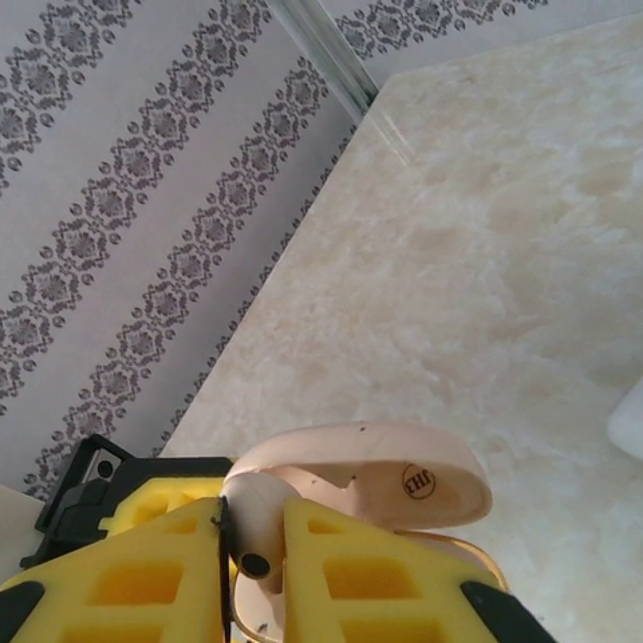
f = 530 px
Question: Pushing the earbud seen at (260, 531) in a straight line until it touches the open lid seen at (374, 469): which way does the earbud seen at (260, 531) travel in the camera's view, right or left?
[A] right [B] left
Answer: [A] right

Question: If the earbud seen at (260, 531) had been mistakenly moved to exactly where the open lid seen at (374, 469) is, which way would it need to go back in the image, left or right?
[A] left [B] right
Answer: [A] left

